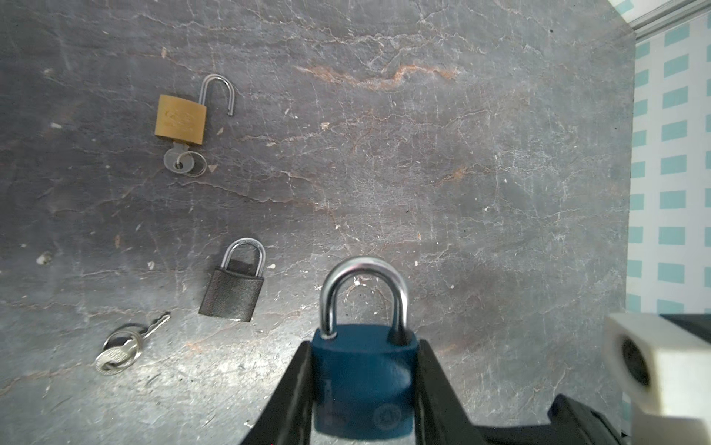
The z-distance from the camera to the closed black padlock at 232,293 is 163 millimetres.
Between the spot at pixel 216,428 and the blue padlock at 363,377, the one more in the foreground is the blue padlock at 363,377.
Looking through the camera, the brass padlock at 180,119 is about 155 millimetres away.
